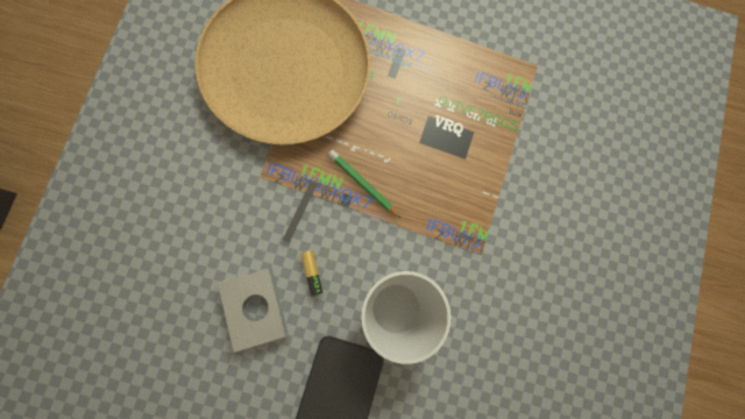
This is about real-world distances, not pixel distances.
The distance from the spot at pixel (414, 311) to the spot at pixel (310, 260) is 5.2 inches.
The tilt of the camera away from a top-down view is 10 deg.
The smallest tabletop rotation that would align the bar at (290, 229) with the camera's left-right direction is 66 deg.
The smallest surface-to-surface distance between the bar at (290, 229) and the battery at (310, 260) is 0.7 inches.
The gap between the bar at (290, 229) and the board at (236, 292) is 1.3 inches.
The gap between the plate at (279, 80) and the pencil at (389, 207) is 0.8 inches.
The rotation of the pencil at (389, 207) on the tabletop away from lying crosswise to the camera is 43 deg.
